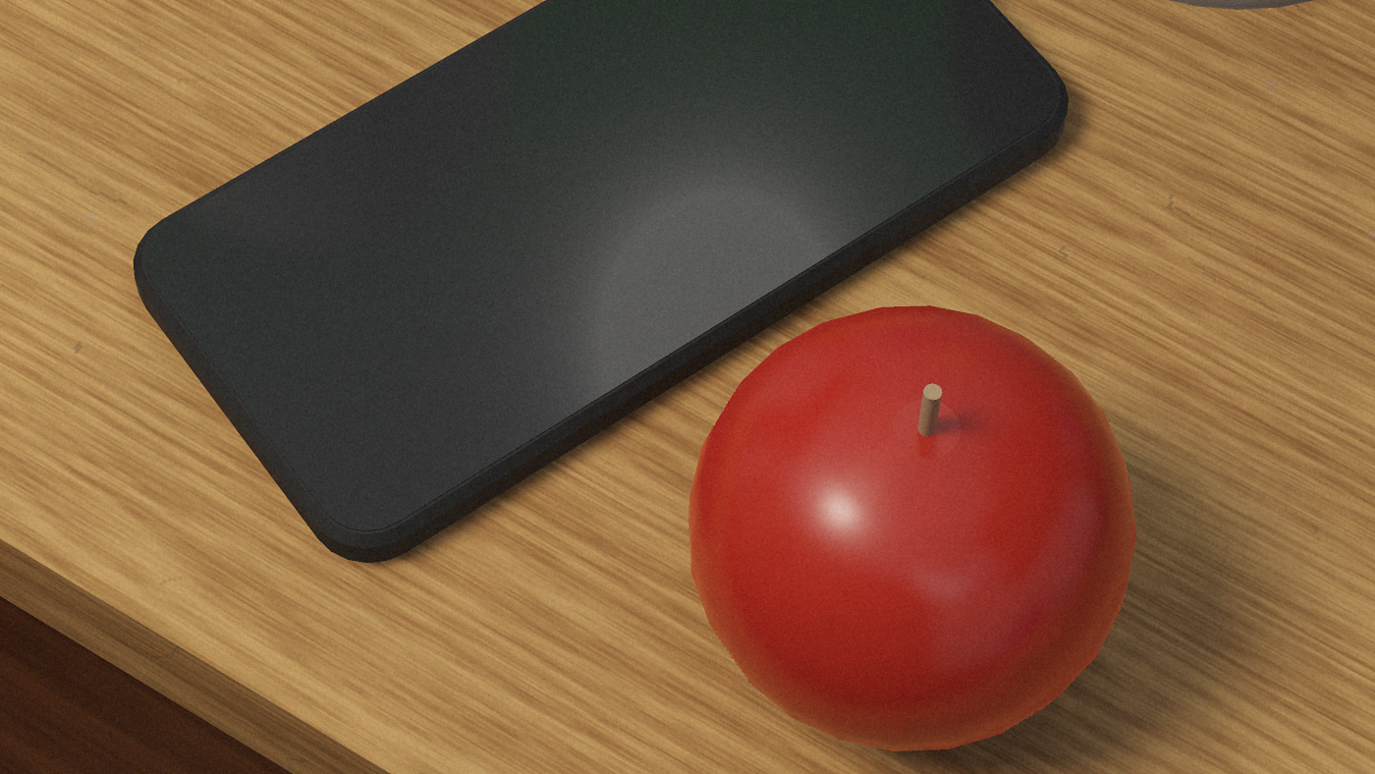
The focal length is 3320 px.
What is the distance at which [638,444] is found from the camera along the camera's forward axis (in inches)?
20.29

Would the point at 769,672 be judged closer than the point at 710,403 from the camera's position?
Yes

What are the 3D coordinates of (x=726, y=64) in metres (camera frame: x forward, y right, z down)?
(0.541, 0.006, -0.053)

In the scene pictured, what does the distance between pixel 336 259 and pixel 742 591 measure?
0.102 metres

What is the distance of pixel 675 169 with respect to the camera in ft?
1.741

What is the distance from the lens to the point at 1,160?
539 mm

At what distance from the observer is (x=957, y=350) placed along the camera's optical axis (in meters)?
0.459

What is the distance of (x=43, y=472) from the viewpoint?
511mm

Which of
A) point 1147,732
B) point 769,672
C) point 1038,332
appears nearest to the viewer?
point 769,672

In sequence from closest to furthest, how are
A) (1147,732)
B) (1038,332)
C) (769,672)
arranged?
(769,672) → (1147,732) → (1038,332)

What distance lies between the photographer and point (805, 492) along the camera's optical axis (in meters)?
0.450

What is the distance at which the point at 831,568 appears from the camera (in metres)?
0.448

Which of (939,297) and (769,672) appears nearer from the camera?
(769,672)

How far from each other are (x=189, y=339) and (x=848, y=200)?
10.6 cm

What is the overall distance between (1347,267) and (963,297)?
0.062 m

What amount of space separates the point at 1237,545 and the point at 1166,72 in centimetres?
8.8

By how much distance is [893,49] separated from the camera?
54.3 centimetres

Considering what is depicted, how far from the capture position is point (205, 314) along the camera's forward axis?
0.516 meters

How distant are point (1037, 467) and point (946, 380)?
17 millimetres

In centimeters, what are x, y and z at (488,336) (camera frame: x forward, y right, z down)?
(51.5, -3.1, -0.8)

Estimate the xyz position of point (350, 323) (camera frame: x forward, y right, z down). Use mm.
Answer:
(516, -52, -10)

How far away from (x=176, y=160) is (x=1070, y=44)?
0.489 ft

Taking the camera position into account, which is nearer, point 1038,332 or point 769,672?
point 769,672
